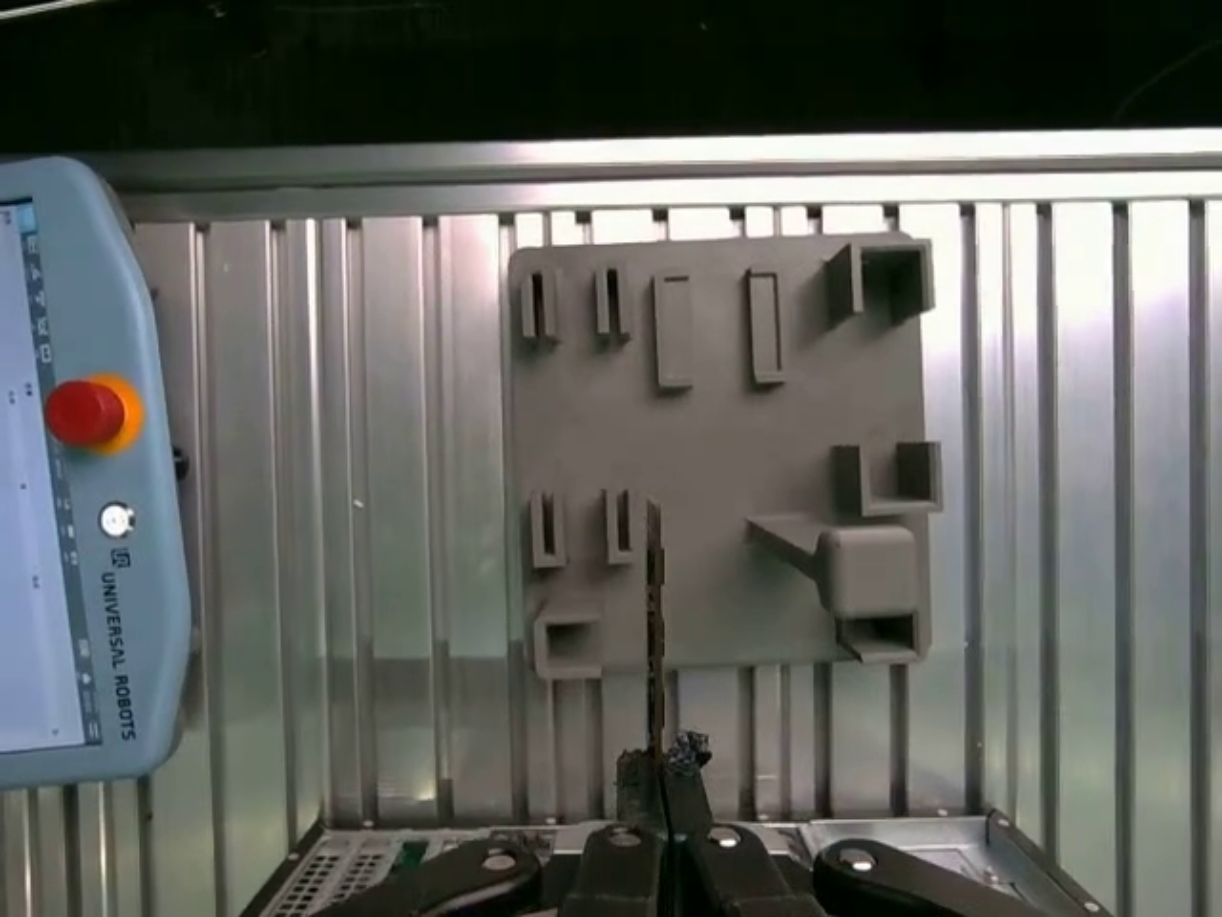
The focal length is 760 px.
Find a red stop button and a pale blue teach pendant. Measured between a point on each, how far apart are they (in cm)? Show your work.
Red stop button: pixel (86, 409), depth ≈ 32.8 cm
Pale blue teach pendant: pixel (77, 633), depth ≈ 35.6 cm
Gap in the image plane ≈ 10.7 cm
Depth gap = 35.6 - 32.8 = 2.8 cm
Total distance = √(gap in the image plane² + depth gap²) = √(10.7² + 2.8²) = 11.1 cm
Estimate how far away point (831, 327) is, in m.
0.38
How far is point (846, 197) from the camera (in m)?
0.39
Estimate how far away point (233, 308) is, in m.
0.39
